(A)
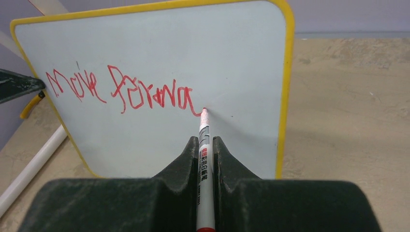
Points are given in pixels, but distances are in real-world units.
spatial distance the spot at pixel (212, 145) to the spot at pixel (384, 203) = 30.9 cm.
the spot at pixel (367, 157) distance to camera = 32.0 cm.
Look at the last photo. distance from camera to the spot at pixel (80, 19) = 22.2 cm.
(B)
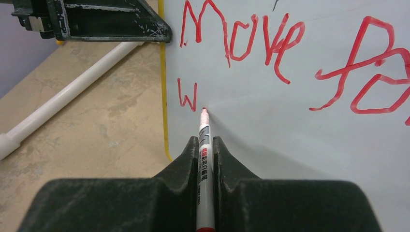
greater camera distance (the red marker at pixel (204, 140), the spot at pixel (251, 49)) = The spot at pixel (251, 49).
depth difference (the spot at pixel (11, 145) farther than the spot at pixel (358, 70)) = 24.0 cm.
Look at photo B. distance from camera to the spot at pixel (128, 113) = 38.0 cm.
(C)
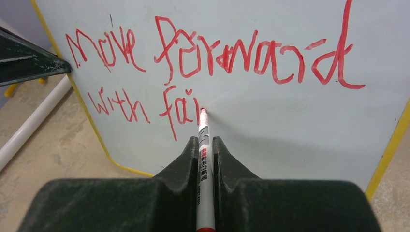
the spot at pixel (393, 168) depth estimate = 26.6 cm.
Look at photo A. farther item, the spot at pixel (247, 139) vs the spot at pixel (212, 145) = The spot at pixel (247, 139).
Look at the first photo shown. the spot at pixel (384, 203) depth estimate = 28.7 cm.
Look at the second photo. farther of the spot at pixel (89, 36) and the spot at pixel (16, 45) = The spot at pixel (16, 45).
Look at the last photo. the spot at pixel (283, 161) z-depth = 21.0 cm.
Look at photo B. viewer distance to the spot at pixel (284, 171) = 19.2 cm.
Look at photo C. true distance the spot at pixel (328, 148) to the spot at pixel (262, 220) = 18.0 cm.
